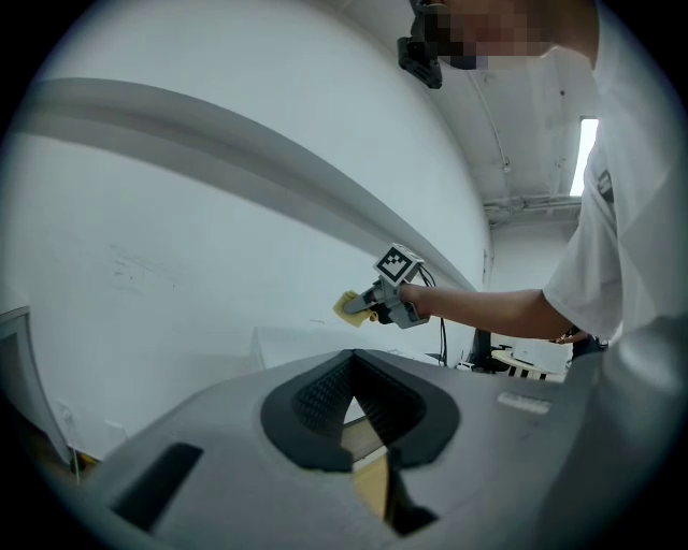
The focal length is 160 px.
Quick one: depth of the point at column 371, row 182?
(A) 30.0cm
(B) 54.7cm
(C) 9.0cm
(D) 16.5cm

(B) 54.7cm

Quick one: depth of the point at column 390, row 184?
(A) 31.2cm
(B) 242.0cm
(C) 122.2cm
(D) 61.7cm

(D) 61.7cm

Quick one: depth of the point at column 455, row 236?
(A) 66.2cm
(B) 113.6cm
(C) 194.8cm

(B) 113.6cm

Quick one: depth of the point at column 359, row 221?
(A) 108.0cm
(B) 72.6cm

(B) 72.6cm

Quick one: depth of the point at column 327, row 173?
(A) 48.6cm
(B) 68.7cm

(A) 48.6cm

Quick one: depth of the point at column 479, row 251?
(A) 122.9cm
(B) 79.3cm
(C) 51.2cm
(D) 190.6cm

(D) 190.6cm

